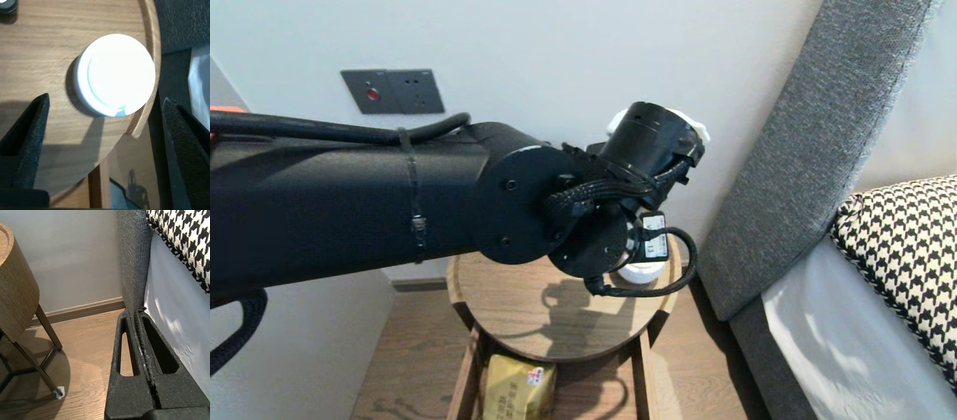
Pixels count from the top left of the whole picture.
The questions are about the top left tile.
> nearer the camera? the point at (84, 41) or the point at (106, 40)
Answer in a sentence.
The point at (106, 40) is nearer.
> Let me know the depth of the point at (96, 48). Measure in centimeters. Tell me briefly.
Depth: 17.4 centimetres.
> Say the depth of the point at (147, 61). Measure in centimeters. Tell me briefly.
Close to 18.3 centimetres.
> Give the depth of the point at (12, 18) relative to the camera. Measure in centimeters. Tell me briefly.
Estimated at 21.9 centimetres.
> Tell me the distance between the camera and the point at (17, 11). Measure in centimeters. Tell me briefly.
Around 22.1 centimetres.
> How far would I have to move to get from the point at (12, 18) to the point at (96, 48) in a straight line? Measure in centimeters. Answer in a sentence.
It comes to 12.3 centimetres.
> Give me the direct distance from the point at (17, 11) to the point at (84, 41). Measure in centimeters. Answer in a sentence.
It comes to 8.7 centimetres.
